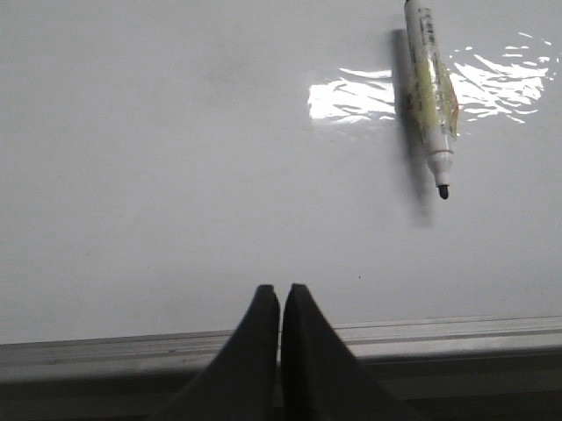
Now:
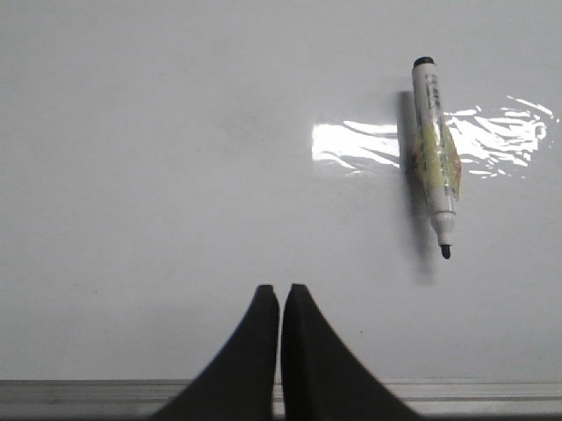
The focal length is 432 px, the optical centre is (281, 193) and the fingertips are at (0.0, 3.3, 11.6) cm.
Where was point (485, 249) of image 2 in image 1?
[484, 188]
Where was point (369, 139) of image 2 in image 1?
[362, 83]
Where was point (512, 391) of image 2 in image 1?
[513, 326]
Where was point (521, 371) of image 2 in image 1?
[522, 306]
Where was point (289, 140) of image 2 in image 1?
[278, 89]
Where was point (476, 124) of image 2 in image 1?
[475, 61]
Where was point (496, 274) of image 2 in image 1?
[496, 211]
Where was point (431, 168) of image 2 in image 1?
[427, 106]
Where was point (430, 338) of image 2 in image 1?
[430, 278]
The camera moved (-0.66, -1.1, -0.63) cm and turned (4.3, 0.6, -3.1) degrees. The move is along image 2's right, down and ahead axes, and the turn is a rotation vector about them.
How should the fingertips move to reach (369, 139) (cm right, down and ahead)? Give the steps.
Same point in image 1: (362, 83)
Lens distortion: small
With the camera's turn undone = (362, 83) rotated by (-4.3, -0.6, 3.1) degrees = (361, 121)
Disparity in y = 121 - 139 = -18 px
Pixels from centre = 121 - 193 = -72 px
Depth = (focal length · move down - pixels from centre · move ahead) / disparity = (432 · (-1.1) - (-72) · (-0.63)) / (-18) = (-475.2 - 45.36) / (-18) = -520.56 / (-18) = 28.9 cm
Right of the camera = (x - centre x) · depth / focal length = (369 - 281) · 28.9 / 432 = 5.9 cm
Down from the camera = (y - centre y) · depth / focal length = (139 - 193) · 28.9 / 432 = -3.6 cm
Offset = (right, down, depth) - fingertips = (5.9, -3.6, 28.9) - (0.0, 3.3, 11.6) = (5.9, -6.9, 17.3) cm
Between the fingers? no
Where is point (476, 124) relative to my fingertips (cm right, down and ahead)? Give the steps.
Same point in image 1: (475, 61)
Lens distortion: small
With the camera's turn undone = (475, 61) rotated by (-4.3, -0.6, 3.1) degrees = (472, 106)
Disparity in y = 106 - 124 = -18 px
Pixels from centre = 106 - 193 = -87 px
Depth = (focal length · move down - pixels from centre · move ahead) / disparity = (432 · (-1.1) - (-87) · (-0.63)) / (-18) = (-475.2 - 54.81) / (-18) = -530.01 / (-18) = 29.4 cm
Right of the camera ≈ 13.1 cm
Down from the camera ≈ -4.7 cm
Offset = (right, down, depth) - fingertips = (13.1, -4.7, 29.4) - (0.0, 3.3, 11.6) = (13.1, -8.0, 17.8) cm
Between the fingers? no
